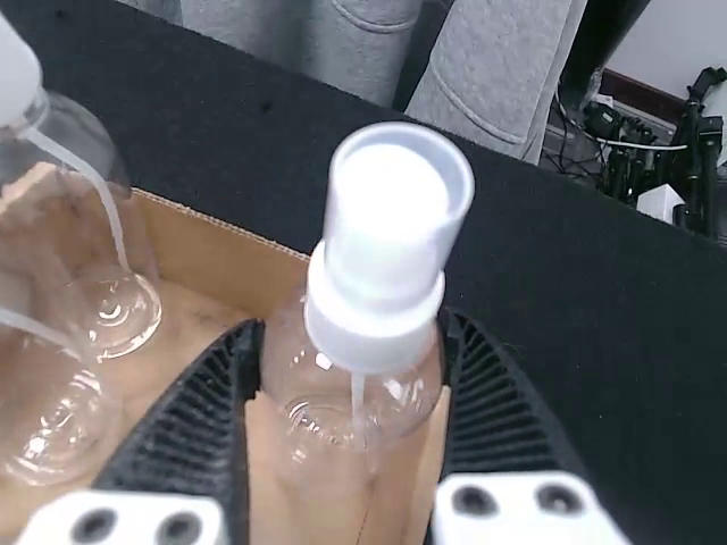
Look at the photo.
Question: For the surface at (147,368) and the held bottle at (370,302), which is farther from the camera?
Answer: The surface at (147,368)

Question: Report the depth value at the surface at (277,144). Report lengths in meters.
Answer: 0.25 m

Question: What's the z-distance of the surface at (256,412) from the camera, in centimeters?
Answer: 18 cm

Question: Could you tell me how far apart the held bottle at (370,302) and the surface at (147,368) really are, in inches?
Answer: 5 in

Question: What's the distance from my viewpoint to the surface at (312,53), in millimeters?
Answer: 376 mm

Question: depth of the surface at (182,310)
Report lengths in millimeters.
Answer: 196 mm

